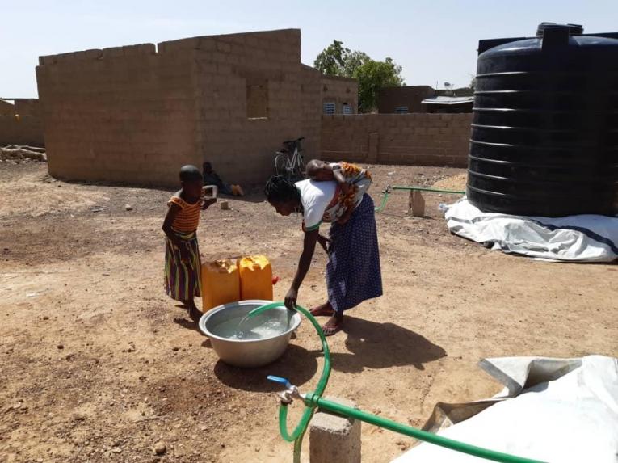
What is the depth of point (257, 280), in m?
3.41
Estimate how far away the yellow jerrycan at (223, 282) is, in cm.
333.8
